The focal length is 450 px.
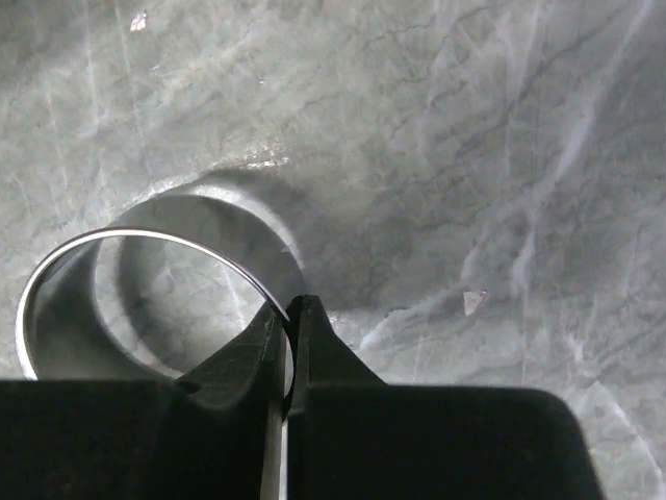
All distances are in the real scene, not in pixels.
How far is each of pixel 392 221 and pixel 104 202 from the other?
0.099 meters

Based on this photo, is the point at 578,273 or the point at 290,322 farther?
the point at 578,273

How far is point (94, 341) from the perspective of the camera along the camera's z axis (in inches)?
6.43

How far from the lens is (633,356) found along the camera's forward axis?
0.147 m

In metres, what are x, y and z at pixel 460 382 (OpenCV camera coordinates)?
(0.044, 0.046, 0.158)

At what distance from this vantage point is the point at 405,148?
0.134 m

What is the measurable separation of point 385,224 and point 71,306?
11.2cm

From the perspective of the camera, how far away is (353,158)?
13.7 cm

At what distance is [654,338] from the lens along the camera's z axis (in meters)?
0.144

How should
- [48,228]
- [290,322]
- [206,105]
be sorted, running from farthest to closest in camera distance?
[48,228], [206,105], [290,322]

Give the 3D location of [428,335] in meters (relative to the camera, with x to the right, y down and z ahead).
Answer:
(0.032, 0.029, 0.154)

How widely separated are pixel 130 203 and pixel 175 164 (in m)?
0.023

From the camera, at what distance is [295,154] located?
0.456ft

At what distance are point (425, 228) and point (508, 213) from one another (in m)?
0.025

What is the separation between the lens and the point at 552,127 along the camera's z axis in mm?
127

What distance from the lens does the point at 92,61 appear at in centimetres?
13.7

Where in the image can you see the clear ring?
(124, 234)

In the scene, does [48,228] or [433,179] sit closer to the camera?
[433,179]
